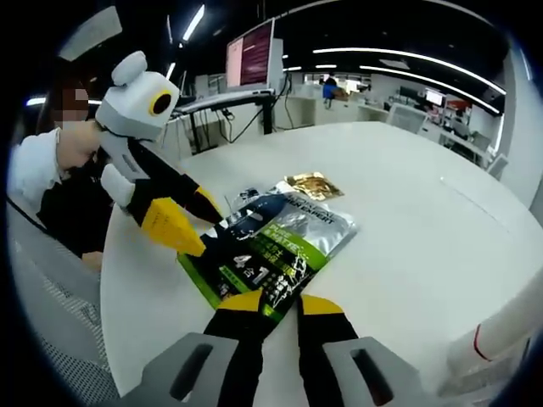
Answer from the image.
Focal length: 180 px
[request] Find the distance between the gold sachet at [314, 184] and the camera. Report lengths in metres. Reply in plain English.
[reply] The distance from the camera to the gold sachet at [314, 184] is 0.251 m.
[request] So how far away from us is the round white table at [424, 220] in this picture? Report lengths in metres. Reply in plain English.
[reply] The distance between the lens and the round white table at [424, 220] is 0.181 m.
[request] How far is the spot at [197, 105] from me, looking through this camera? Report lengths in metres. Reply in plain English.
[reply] The picture puts the spot at [197, 105] at a depth of 0.346 m.
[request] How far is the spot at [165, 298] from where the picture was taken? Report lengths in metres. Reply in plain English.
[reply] The spot at [165, 298] lies at roughly 0.117 m from the camera.
